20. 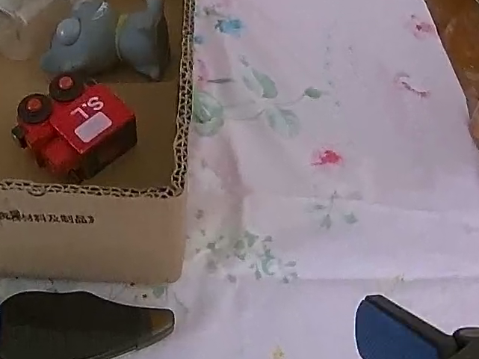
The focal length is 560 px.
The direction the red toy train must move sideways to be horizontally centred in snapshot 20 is right.
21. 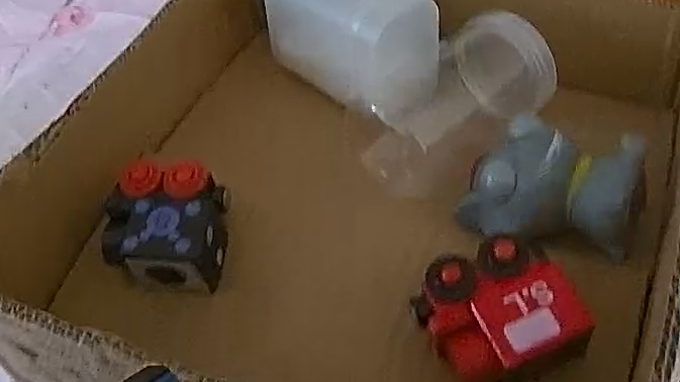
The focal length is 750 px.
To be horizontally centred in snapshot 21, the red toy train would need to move left.
